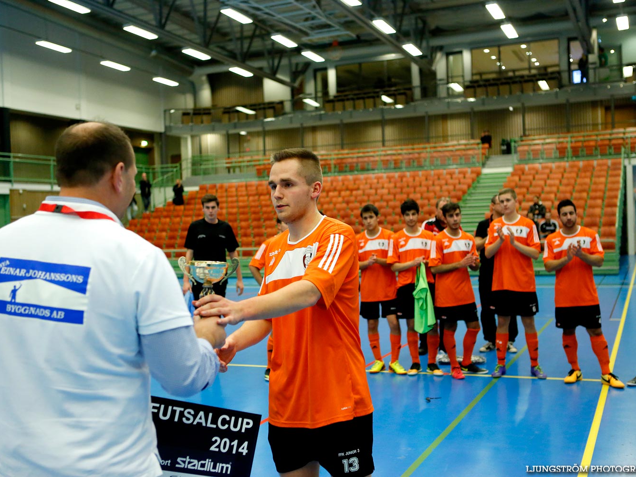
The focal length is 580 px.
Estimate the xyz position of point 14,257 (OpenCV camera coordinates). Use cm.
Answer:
(-81, 5, 154)

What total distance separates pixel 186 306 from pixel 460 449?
351 cm

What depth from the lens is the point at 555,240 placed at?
6301 mm

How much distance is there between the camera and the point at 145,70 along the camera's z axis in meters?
28.8

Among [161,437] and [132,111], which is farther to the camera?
[132,111]

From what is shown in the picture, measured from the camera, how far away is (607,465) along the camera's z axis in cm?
404

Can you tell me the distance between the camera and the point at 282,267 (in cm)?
257

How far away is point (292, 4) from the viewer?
21.0 metres

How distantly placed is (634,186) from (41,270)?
2423 centimetres

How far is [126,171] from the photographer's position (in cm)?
166

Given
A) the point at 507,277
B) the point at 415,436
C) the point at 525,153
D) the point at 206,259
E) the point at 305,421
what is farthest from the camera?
the point at 525,153

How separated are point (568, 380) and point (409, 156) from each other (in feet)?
60.8

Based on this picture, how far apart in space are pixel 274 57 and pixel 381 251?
912 inches

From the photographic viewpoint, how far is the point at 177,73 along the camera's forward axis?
31.8 m

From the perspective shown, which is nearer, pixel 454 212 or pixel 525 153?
pixel 454 212

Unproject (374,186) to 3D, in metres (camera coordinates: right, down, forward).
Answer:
(2.16, -1.99, 22.36)

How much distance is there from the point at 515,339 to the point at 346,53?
23.8 meters

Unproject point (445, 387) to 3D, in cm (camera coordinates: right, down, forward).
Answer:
(136, 159, 622)

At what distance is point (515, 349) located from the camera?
7.85 m

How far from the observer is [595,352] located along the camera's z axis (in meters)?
6.06

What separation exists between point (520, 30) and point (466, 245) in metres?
23.9

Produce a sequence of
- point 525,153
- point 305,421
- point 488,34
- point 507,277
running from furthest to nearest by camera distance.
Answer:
point 488,34 → point 525,153 → point 507,277 → point 305,421
